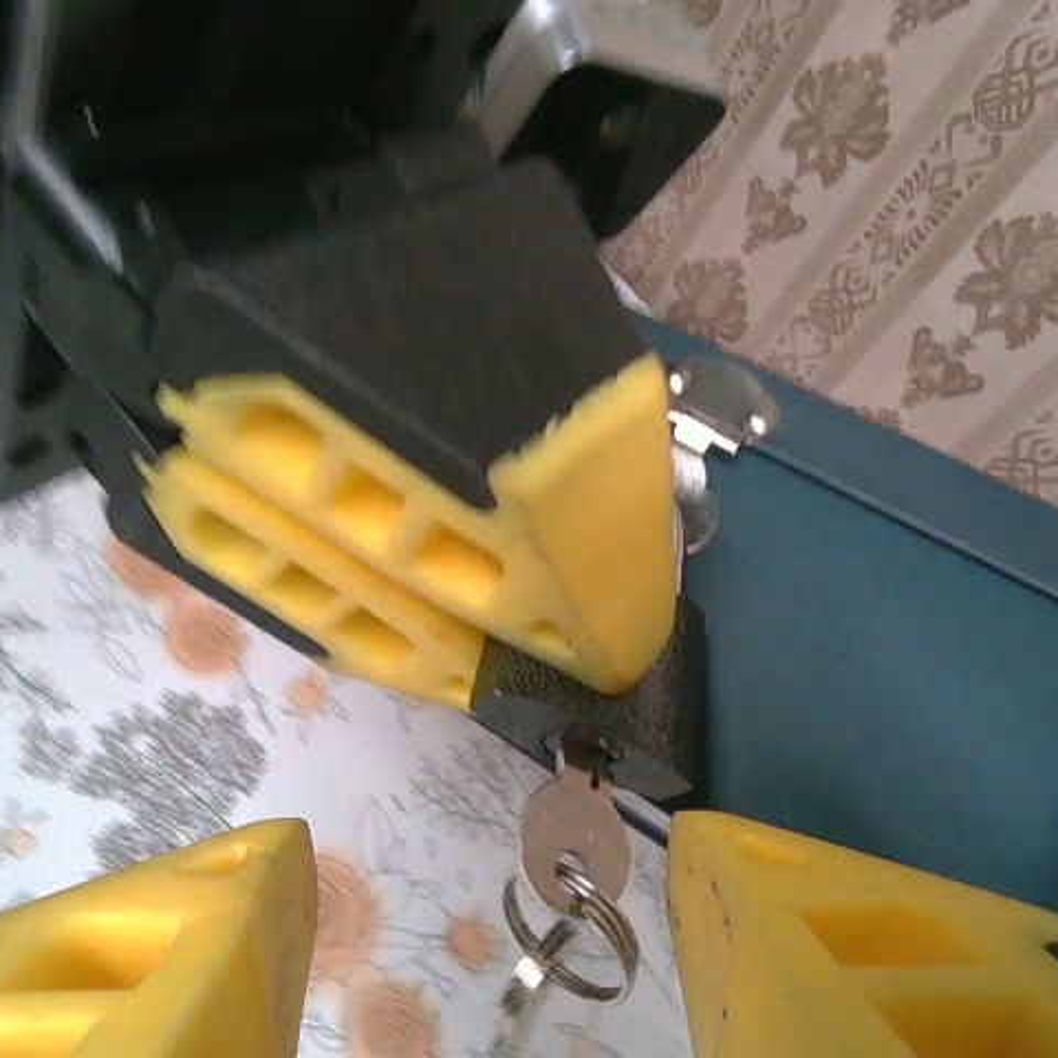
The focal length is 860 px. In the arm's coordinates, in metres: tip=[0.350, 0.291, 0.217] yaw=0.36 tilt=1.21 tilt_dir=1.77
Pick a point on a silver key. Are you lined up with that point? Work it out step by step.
Silver key: at (571, 821)
Where the gripper would land if it went straight down: below the picture
Gap right in the picture ≈ 0.011 m
Gap up in the picture ≈ 0.007 m
Picture right, in the arm's axes = (cos(yaw), sin(yaw)) = (cos(0.36), sin(0.36)) = (0.936, 0.352)
Picture up, in the arm's axes = (-sin(yaw), cos(yaw)) = (-0.352, 0.936)
Move = gap right × picture right + gap up × picture up = 0.011 × (0.936, 0.352) + 0.007 × (-0.352, 0.936) = (0.008, 0.010) m
New position = tip + move = (0.350, 0.291) + (0.008, 0.010) = (0.358, 0.301) m
Length of the move = √(0.008² + 0.010²) = 0.013 m
Lined up (within 0.02 m)? 0.013 < 0.02, so yes
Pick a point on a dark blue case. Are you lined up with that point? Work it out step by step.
Dark blue case: at (944, 660)
Where the gripper would land if it went straight down: below the picture
Gap right in the picture ≈ 0.072 m
Gap up in the picture ≈ 0.036 m
Picture right, in the arm's axes = (cos(yaw), sin(yaw)) = (cos(0.36), sin(0.36)) = (0.936, 0.352)
Picture up, in the arm's axes = (-sin(yaw), cos(yaw)) = (-0.352, 0.936)
Move = gap right × picture right + gap up × picture up = 0.072 × (0.936, 0.352) + 0.036 × (-0.352, 0.936) = (0.055, 0.059) m
New position = tip + move = (0.350, 0.291) + (0.055, 0.059) = (0.405, 0.350) m
Length of the move = √(0.055² + 0.059²) = 0.081 m
Lined up (within 0.02 m)? 0.081 ≥ 0.02, so no
